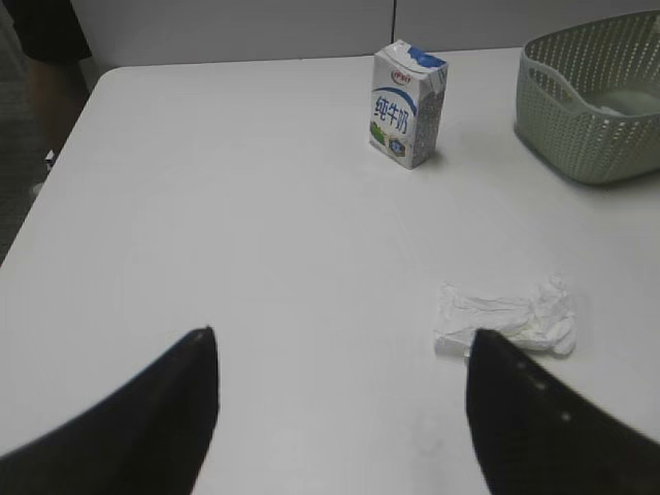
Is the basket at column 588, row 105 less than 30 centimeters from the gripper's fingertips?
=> no
